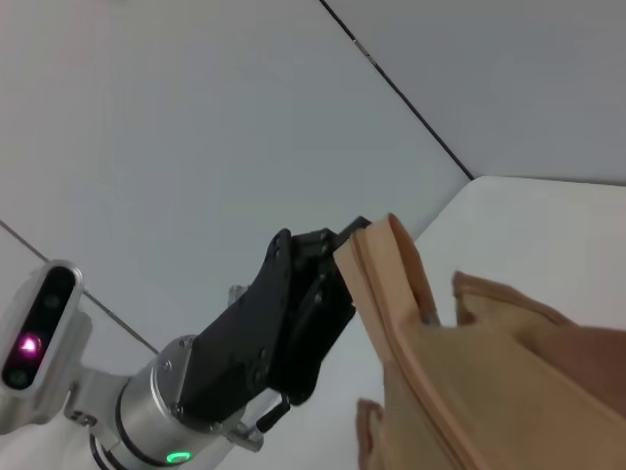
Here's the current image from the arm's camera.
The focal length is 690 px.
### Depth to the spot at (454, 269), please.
about 28 in

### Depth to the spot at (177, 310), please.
about 29 in

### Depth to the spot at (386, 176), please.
about 32 in

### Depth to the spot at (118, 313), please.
about 29 in

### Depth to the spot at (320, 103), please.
about 30 in

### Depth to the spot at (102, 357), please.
about 29 in

